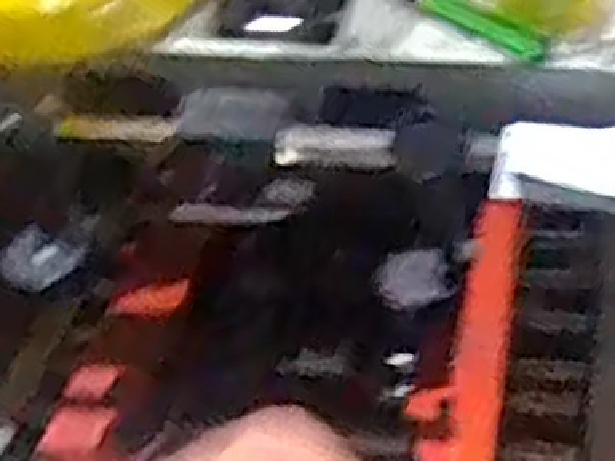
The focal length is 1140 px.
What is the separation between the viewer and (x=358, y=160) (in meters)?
0.960

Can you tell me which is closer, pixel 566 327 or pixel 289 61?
pixel 289 61

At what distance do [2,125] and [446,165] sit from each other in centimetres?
38.3

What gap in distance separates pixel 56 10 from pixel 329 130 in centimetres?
27.8

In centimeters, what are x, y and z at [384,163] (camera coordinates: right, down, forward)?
(6.4, -5.6, 95.7)

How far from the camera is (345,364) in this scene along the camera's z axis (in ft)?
4.597

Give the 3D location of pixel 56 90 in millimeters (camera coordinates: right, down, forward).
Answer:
(-224, -128, 1075)

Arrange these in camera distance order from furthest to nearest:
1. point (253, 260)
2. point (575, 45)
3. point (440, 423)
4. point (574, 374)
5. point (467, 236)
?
1. point (253, 260)
2. point (574, 374)
3. point (440, 423)
4. point (467, 236)
5. point (575, 45)

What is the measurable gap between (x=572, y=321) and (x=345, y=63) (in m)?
0.492

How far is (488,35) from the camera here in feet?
3.085

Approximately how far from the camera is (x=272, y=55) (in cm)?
97.9

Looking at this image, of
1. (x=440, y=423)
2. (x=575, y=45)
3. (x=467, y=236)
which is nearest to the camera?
(x=575, y=45)

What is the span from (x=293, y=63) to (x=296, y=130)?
0.061 meters

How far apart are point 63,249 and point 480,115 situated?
0.393m

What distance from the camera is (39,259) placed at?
3.447 feet

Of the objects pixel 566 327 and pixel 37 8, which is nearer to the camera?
pixel 37 8

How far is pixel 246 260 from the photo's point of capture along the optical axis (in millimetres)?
1456

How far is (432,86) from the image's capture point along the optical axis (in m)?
0.948

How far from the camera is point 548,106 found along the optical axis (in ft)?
3.051

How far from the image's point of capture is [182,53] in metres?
0.990

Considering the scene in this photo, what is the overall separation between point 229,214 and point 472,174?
21.5 centimetres

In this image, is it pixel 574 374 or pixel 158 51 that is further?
pixel 574 374

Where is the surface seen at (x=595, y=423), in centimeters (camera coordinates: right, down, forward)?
(30.8, 20.9, 121.1)
